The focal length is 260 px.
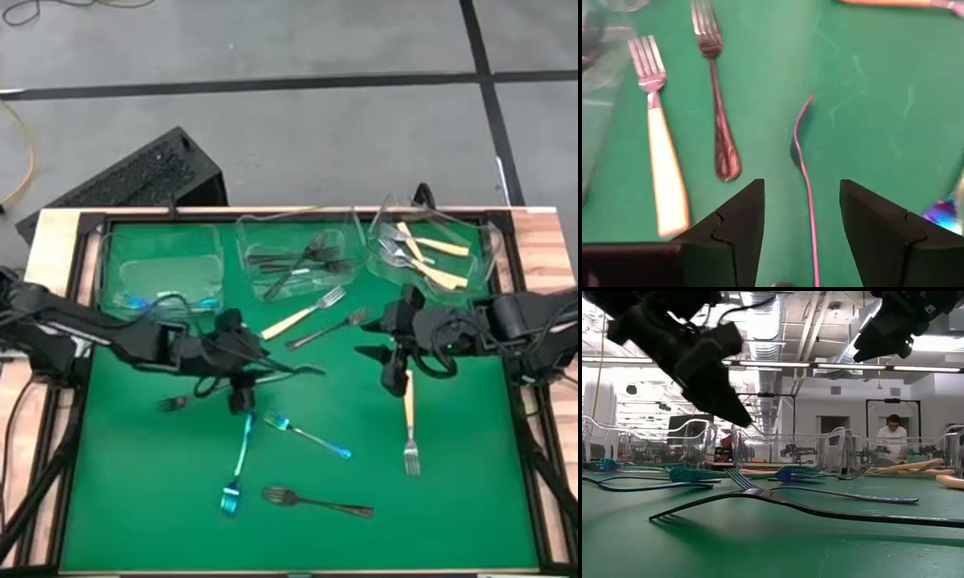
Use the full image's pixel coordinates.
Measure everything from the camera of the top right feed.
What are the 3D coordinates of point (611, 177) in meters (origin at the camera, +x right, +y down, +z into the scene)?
(-0.124, 0.026, 0.199)

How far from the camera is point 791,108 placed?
0.224 metres

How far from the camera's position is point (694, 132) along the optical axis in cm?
21.6

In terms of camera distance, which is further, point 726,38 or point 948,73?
point 726,38

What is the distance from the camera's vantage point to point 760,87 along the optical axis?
237mm

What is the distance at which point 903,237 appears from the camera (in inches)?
2.36

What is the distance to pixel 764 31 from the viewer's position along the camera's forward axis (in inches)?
10.83

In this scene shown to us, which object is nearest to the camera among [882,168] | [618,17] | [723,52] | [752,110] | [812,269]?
[812,269]

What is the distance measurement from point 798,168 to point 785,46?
0.444 feet

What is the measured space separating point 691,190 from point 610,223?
0.059 meters

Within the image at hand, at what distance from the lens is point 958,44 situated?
0.253 m

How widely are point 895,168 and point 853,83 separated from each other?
0.287ft

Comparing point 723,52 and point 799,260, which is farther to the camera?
point 723,52

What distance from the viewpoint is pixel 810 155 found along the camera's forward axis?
20.0 cm

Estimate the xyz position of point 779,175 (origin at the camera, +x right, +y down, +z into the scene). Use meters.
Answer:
(0.005, 0.024, 0.193)

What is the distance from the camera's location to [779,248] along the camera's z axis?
16.7 centimetres

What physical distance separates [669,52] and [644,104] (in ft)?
0.217
